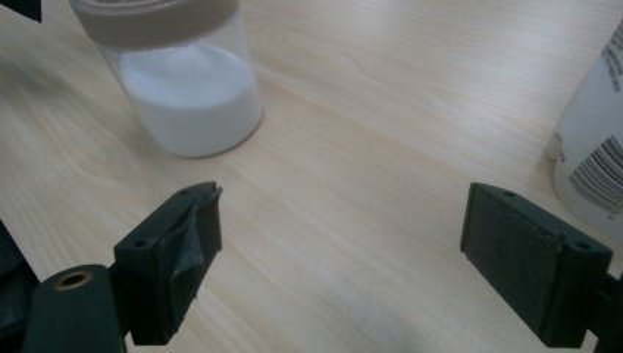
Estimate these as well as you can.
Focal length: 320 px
Prompt: Is the jug near (185, 96) less than 400 millimeters out from the lens?
Response: yes

Prompt: From this vantage point, how far off is the spot at pixel (434, 193)?
Response: It's 179 millimeters away.

Prompt: closer one? the spot at pixel (210, 269) / the spot at pixel (256, 16)
Response: Closer: the spot at pixel (210, 269)

Prompt: So is the spot at pixel (231, 231) further from the camera than 400 millimeters, would you say?
Response: no

